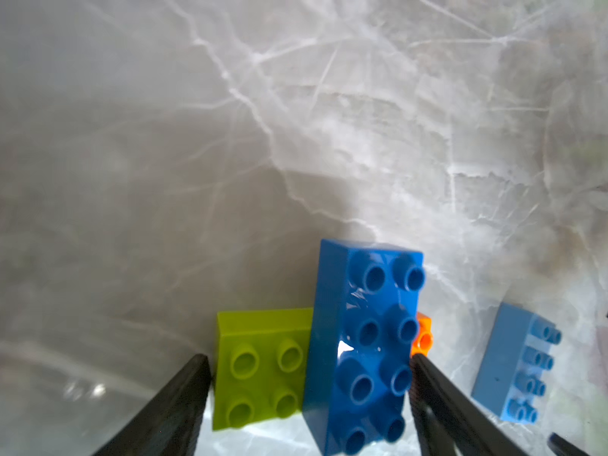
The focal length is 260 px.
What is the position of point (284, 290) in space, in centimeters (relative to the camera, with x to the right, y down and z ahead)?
(-0.8, 2.5, 11.1)

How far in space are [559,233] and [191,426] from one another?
0.265 metres

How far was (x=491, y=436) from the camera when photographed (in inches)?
2.35

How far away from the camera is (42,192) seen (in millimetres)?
78

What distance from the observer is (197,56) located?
0.296 ft

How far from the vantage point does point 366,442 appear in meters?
0.080

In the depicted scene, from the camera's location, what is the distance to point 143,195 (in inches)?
3.47

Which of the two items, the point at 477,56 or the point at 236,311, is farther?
the point at 477,56

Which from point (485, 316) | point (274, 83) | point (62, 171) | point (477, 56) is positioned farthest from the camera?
point (485, 316)

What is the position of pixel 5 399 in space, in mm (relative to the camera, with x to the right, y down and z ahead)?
(-91, 49, 80)

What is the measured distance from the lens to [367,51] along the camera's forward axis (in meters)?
0.116

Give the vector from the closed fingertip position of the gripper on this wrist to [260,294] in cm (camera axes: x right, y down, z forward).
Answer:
(-2.0, -2.3, 1.2)

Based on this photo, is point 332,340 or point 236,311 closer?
point 332,340

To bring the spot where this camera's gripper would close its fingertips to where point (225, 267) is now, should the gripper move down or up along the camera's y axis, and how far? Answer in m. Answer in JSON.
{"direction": "up", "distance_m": 0.035}

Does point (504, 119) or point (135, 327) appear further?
point (504, 119)

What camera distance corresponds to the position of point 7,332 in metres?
0.078

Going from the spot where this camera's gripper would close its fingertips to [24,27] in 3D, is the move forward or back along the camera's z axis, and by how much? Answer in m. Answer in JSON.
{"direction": "back", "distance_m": 0.022}

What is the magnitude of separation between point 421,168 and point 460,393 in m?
0.098

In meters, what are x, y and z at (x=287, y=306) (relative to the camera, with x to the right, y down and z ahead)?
(-0.007, 0.032, 0.113)

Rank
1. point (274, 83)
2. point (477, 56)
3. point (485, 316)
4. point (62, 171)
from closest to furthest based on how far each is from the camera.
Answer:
1. point (62, 171)
2. point (274, 83)
3. point (477, 56)
4. point (485, 316)

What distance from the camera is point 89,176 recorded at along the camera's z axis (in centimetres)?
8.2

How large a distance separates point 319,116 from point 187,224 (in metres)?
0.068

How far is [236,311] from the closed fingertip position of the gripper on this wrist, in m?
0.035

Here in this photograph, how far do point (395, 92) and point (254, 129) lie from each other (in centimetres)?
7.3

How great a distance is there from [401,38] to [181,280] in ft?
0.464

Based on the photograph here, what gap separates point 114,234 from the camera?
8.6 centimetres
